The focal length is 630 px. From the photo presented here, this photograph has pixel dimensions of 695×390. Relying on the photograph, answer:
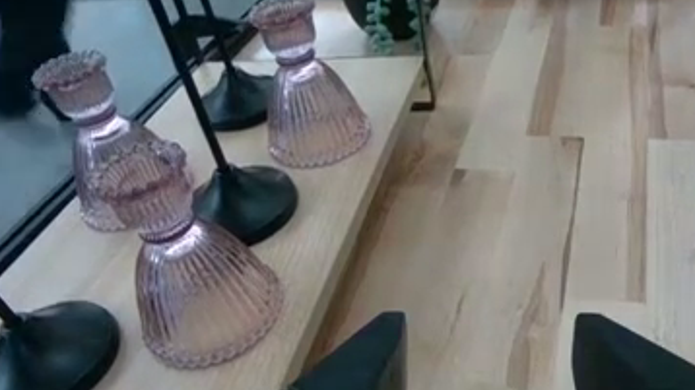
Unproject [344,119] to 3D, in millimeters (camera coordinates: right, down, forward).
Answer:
(0, -48, 406)

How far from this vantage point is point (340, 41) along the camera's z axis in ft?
2.10

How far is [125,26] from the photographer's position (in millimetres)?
3245

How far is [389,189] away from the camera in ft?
1.46

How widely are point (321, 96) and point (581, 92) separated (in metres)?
0.22

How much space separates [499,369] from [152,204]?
180 mm

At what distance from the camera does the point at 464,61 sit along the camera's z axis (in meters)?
0.57

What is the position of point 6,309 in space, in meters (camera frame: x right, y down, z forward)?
(-0.149, 0.051, 0.298)

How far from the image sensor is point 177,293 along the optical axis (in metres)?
0.29

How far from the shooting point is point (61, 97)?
26.4 cm

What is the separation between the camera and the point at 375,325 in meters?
0.10

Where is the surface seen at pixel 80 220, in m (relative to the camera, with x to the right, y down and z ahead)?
(-0.162, 0.016, 0.413)

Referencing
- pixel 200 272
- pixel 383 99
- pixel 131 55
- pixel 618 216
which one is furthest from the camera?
pixel 131 55

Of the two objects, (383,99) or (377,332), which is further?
(383,99)

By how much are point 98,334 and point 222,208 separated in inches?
3.58

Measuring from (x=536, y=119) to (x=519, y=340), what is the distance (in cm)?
21.2

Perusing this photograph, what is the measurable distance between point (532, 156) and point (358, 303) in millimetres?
171

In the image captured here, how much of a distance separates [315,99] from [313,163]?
0.04 meters

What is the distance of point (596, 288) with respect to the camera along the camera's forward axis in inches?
13.08

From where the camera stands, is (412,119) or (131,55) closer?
(412,119)

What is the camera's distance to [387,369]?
0.08 metres

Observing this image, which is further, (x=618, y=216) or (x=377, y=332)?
(x=618, y=216)

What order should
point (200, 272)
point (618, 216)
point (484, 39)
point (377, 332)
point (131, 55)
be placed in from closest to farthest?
1. point (377, 332)
2. point (200, 272)
3. point (618, 216)
4. point (484, 39)
5. point (131, 55)
